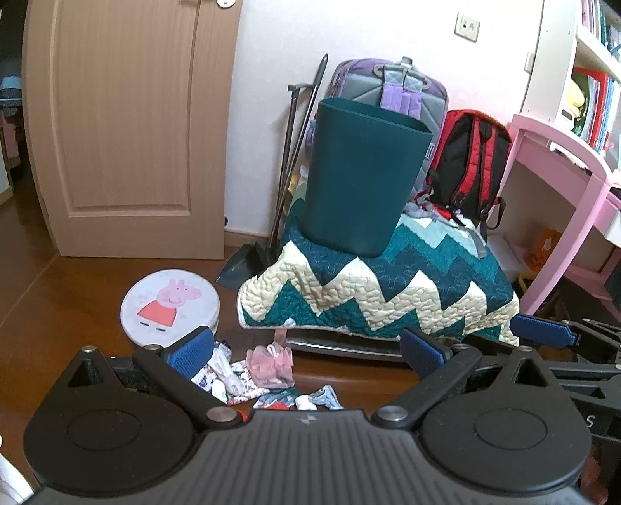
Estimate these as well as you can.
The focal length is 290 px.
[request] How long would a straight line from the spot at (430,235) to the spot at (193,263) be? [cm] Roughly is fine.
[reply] 81 cm
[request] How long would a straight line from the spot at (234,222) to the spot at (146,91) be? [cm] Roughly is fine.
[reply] 59 cm
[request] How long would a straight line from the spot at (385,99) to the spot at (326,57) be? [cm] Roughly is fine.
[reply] 27 cm
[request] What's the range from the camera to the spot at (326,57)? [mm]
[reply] 702 mm
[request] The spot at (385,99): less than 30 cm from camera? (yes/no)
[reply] no
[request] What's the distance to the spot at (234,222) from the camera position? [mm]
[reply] 1092 mm
